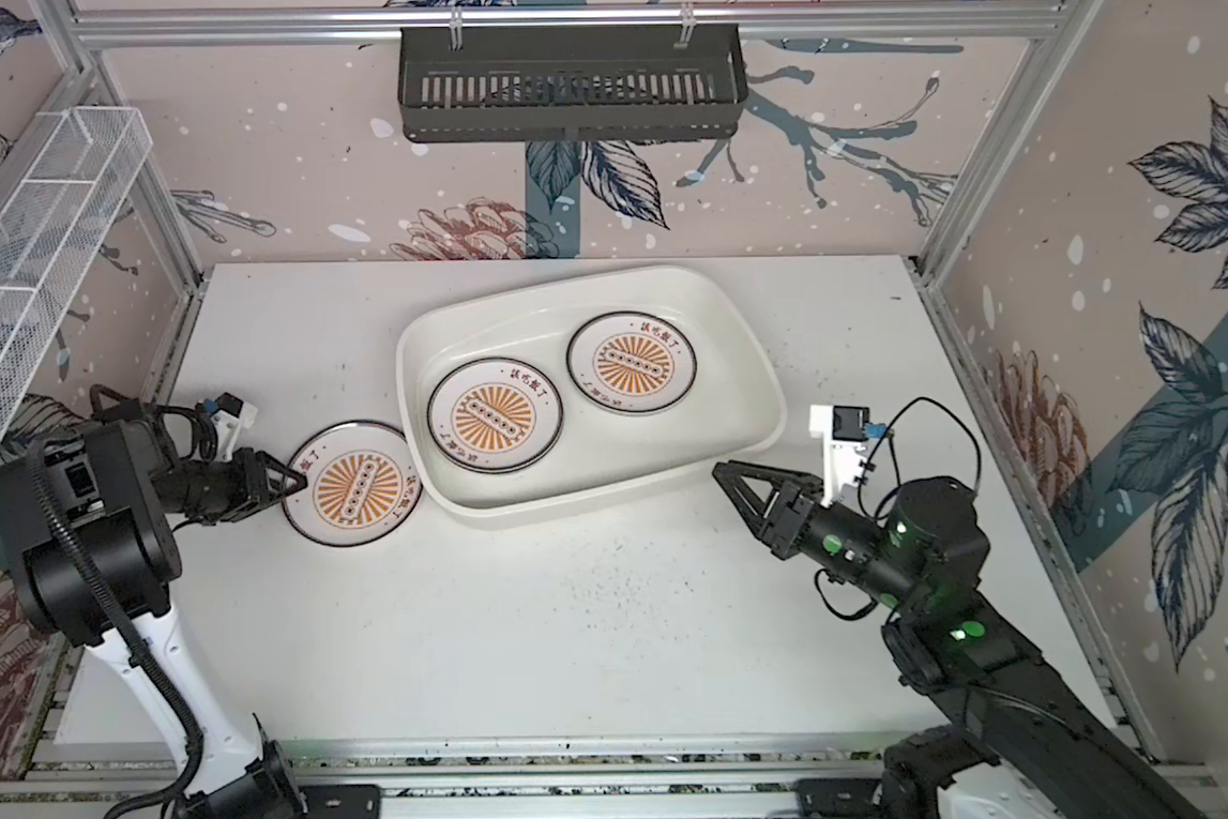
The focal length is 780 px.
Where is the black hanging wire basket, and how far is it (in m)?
(456, 82), 0.954 m
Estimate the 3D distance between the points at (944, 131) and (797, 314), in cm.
32.1
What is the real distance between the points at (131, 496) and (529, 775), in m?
0.497
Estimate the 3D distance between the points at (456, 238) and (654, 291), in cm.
34.0
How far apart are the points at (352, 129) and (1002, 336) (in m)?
0.960
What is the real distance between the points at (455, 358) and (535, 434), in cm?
16.6
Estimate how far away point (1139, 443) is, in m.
0.838
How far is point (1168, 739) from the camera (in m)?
0.826
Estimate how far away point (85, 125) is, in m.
0.938
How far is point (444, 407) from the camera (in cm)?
104.0
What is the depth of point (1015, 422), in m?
1.075
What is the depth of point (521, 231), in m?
1.238
